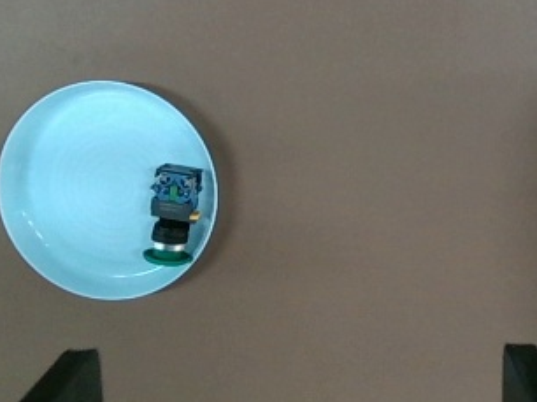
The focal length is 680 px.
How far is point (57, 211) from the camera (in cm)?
57.7
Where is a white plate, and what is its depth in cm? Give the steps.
Pixel: (85, 151)
Edges: (107, 81), (107, 299)
Span in pixels = 299 - 81 = 218 px
Physical span ≈ 18.4 cm
Depth = focal length × physical span / span in pixels = 680 × 18.4 / 218 = 57.4 cm
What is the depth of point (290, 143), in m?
0.566
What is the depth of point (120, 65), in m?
0.565
